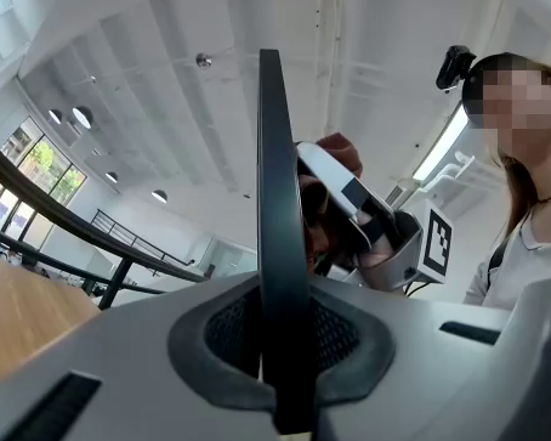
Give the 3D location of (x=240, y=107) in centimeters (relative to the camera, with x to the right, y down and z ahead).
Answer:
(-64.4, -204.0, 289.9)

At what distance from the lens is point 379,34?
1.22 metres

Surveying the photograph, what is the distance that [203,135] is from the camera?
12.780 ft

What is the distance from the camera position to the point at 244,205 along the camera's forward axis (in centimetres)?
618.9

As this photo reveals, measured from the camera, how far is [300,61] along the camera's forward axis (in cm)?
184.4

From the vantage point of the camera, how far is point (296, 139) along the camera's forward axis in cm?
316.8

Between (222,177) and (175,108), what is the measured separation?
2.37 metres

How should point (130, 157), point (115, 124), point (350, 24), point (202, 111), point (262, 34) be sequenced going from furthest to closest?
point (130, 157)
point (115, 124)
point (202, 111)
point (262, 34)
point (350, 24)

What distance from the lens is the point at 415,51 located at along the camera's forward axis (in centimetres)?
121.7

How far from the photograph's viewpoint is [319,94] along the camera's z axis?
7.107 feet

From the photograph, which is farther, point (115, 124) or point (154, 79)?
point (115, 124)

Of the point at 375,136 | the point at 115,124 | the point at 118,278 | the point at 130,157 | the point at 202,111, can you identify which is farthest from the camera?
the point at 130,157

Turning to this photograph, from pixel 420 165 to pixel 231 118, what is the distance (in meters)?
3.38

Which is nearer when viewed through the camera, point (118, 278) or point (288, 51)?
point (118, 278)

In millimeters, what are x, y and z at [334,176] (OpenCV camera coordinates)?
(45, -32, 133)

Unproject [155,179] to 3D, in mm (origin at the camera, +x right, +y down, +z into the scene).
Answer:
(-4582, -1420, 6162)

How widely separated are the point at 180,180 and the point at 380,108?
20.813ft

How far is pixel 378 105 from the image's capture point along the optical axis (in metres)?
2.04

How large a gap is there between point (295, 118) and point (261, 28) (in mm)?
1490

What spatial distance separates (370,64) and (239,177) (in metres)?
4.18

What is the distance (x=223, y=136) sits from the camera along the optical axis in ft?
12.33

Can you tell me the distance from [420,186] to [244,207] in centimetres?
506.0

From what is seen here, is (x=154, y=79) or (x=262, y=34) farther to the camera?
(x=154, y=79)
